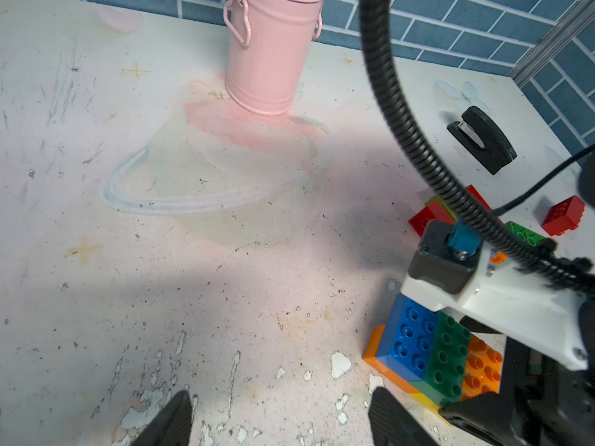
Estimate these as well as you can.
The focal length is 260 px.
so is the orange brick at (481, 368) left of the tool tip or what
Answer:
No
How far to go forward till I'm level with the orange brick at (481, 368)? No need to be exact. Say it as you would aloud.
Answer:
Eight centimetres
